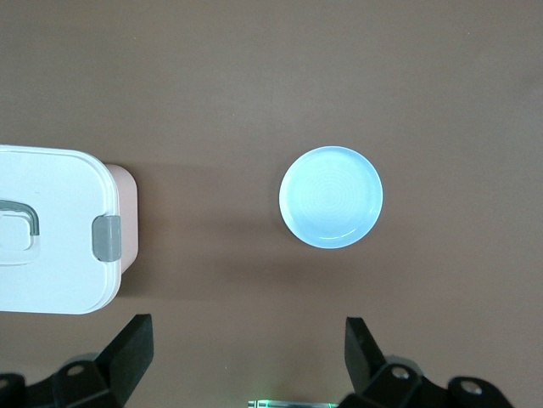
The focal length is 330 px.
Measured across, the light blue plate at (330, 197) comes to 185 mm.
A string stretched from the white lidded box at (51, 229) to the light blue plate at (330, 197) would measure 441 mm.
Looking at the light blue plate at (330, 197) and the white lidded box at (51, 229), the one further back is the light blue plate.
